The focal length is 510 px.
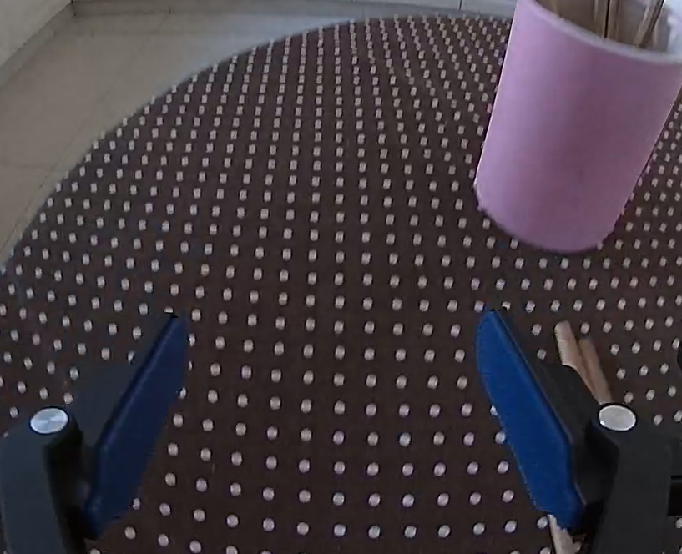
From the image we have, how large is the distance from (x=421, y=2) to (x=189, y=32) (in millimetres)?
820

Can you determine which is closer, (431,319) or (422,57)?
(431,319)

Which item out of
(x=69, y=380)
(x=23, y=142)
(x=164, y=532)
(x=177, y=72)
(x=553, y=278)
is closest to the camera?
(x=164, y=532)

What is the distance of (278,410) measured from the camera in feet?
0.60

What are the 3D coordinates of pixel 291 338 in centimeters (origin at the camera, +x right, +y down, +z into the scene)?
(-1.9, 2.4, 20.1)

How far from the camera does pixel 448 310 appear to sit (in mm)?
209

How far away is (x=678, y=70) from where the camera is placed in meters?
0.15

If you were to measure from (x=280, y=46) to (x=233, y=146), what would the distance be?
107 mm

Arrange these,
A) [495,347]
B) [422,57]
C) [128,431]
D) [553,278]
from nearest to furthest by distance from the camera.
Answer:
[128,431], [495,347], [553,278], [422,57]

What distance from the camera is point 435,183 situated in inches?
9.90

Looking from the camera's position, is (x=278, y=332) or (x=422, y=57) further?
(x=422, y=57)

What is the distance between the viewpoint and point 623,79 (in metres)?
0.15

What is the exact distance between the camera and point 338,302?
0.700ft

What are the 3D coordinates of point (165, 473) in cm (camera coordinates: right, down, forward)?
(-6.1, 7.2, 16.8)

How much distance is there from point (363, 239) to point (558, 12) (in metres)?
0.14

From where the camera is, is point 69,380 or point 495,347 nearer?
point 495,347

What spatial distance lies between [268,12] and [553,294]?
5.748ft

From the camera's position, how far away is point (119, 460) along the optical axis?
0.252 ft

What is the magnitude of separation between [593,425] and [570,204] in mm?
152

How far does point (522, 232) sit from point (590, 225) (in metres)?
0.03

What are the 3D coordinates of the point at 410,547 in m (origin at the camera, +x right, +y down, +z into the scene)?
(0.023, 0.092, 0.156)

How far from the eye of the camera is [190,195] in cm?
24.3

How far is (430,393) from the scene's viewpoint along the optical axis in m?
0.19
